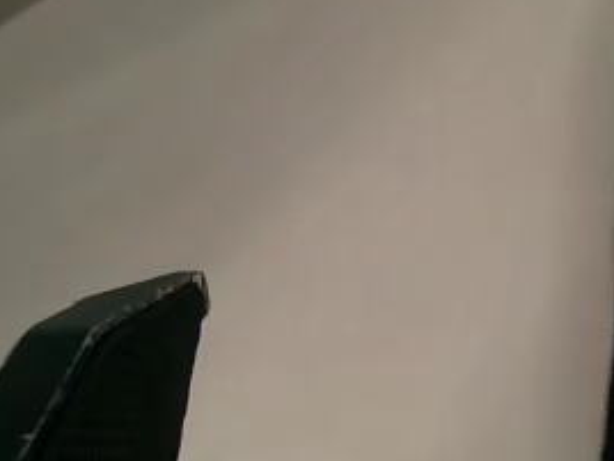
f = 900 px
Between point column 85, row 35 and point column 72, row 397, the nearer to the camera turns out to be point column 72, row 397.
Given point column 347, row 228 and point column 163, row 319, the farther one from the lens is point column 347, row 228.
The camera sees point column 67, row 317 at a depth of 0.08 m.
Of point column 88, row 439 and point column 592, row 79, the one farther from the camera is point column 592, row 79.
From point column 347, row 228 to point column 67, row 317 it is 0.16 m.
